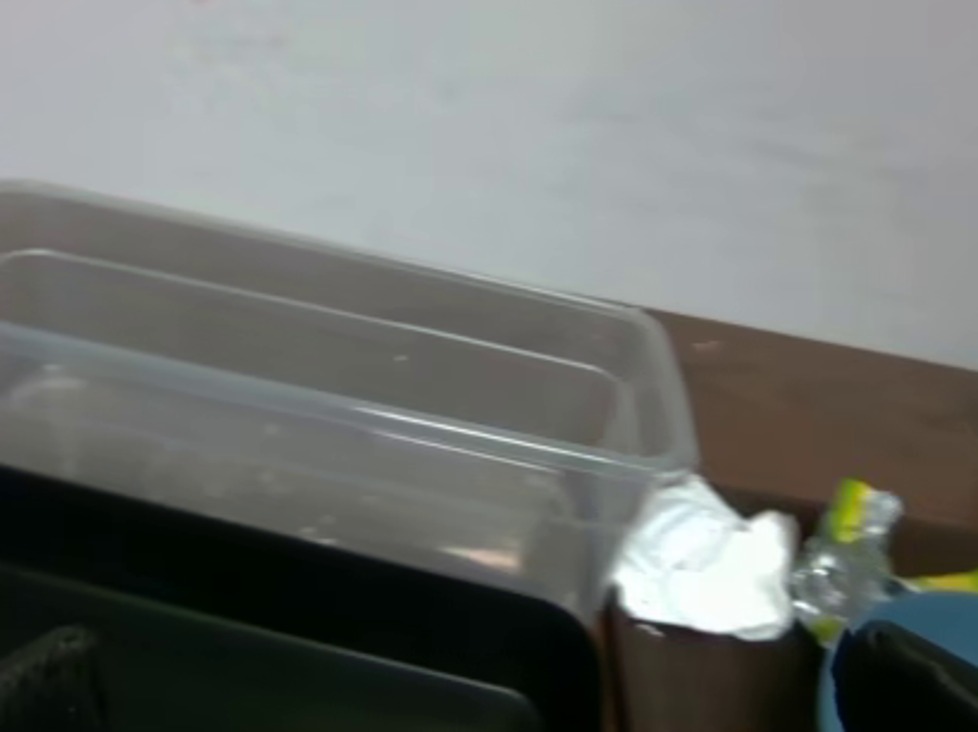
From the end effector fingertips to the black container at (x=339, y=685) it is 200 millimeters.
